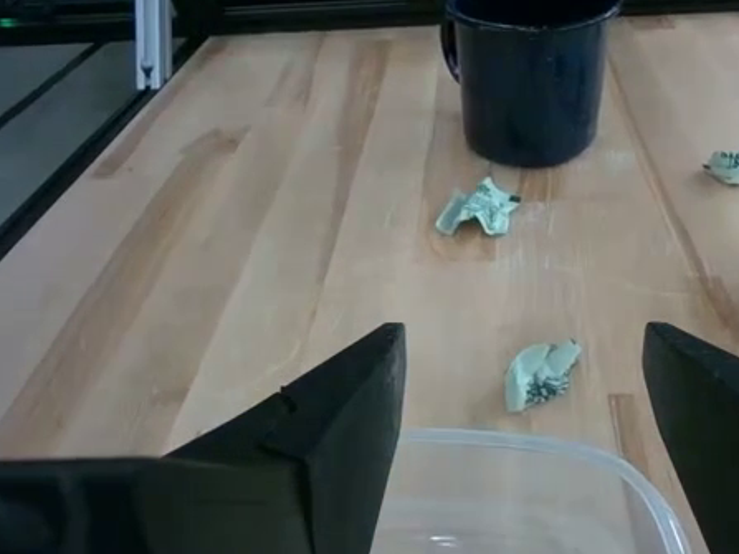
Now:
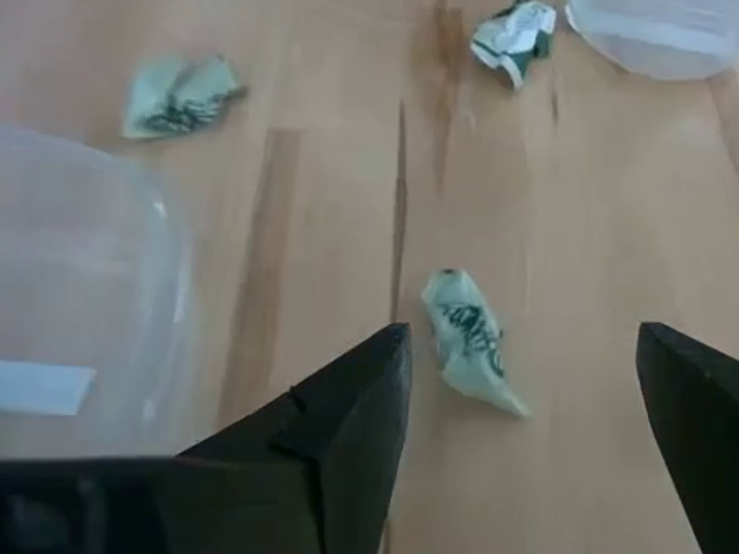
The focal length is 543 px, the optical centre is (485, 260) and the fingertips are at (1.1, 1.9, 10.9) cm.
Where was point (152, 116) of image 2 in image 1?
[525, 393]
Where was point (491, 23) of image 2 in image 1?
out of view
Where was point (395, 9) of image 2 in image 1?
[667, 282]
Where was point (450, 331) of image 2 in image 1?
out of view
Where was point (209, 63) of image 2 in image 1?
[564, 344]
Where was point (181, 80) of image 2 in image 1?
[544, 361]
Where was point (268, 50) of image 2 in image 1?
[582, 325]
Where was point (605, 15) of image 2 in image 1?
out of view
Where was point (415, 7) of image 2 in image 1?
[682, 279]
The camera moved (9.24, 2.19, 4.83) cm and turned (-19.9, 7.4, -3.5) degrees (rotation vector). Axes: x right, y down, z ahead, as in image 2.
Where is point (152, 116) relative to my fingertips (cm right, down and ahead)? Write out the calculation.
In image 1: (525, 393)
Lens distortion: small
With the camera's turn undone = (525, 393) rotated by (19.9, -7.4, 3.5) degrees = (452, 201)
Shift in x = 452 - 152 = 300 px
Pixels from centre = 452 - 485 = -33 px
Depth = (focal length × move right - pixels from centre × move ahead) / shift = (543 × 9.24 - (-33) × 4.83) / 300 = (5017.32 - (-159.39)) / 300 = 5176.71 / 300 = 17.3 cm
Right of the camera = (x - centre x) × depth / focal length = (152 - 485) × 17.3 / 543 = -10.6 cm
Down from the camera = (y - centre y) × depth / focal length = (116 - 260) × 17.3 / 543 = -4.6 cm
From the fingertips = (right, down, depth) - fingertips = (-10.6, -4.6, 17.3) - (1.1, 1.9, 10.9) = (-11.7, -6.5, 6.4) cm
Would the fingertips close on that exact spot? no
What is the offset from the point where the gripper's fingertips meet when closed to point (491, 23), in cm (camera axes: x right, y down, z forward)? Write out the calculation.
In image 1: out of view, so can't triangulate
Estimated depth ≈ 20.2 cm
Right of the camera = (x - centre x) × depth / focal length = (491 - 485) × 20.2 / 543 = 0.2 cm
Down from the camera = (y - centre y) × depth / focal length = (23 - 260) × 20.2 / 543 = -8.8 cm
From the fingertips = (right, down, depth) - fingertips = (0.2, -8.8, 20.2) - (1.1, 1.9, 10.9) = (-0.9, -10.7, 9.3) cm
Would the fingertips close on that exact spot? no
